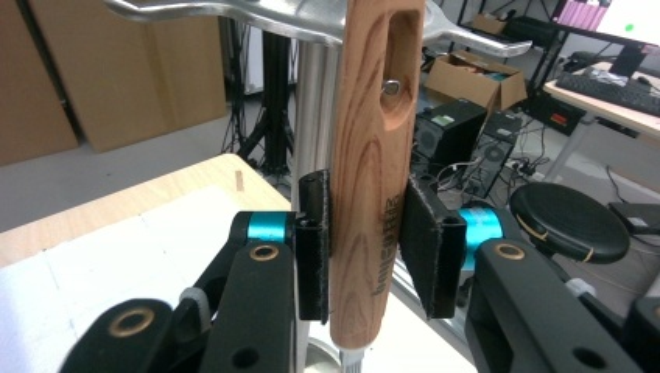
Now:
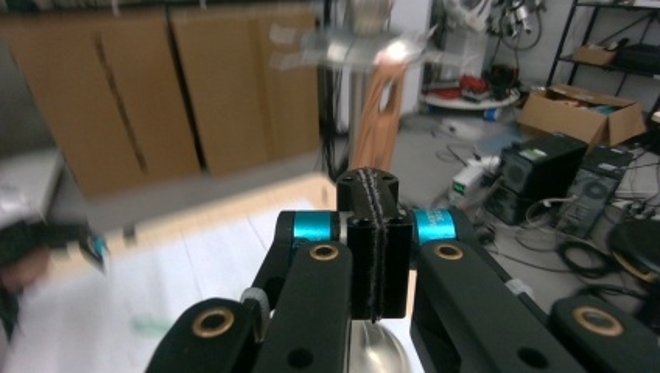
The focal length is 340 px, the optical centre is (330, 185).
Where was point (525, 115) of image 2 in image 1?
[431, 80]
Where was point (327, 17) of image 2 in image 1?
out of view
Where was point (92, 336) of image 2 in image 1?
out of view
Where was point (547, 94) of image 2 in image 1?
[450, 59]
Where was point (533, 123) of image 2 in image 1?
[438, 88]
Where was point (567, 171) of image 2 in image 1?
[471, 136]
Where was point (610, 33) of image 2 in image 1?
[502, 3]
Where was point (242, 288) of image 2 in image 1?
hidden
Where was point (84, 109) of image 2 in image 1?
out of view
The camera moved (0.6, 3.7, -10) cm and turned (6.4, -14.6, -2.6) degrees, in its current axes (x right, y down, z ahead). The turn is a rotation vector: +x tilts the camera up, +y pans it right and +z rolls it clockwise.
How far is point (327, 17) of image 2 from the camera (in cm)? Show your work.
In image 1: out of view, so can't triangulate
Estimated depth ≈ 183.0 cm
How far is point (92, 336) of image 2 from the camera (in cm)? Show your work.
In image 1: out of view, so can't triangulate
Estimated depth ≈ 47.4 cm
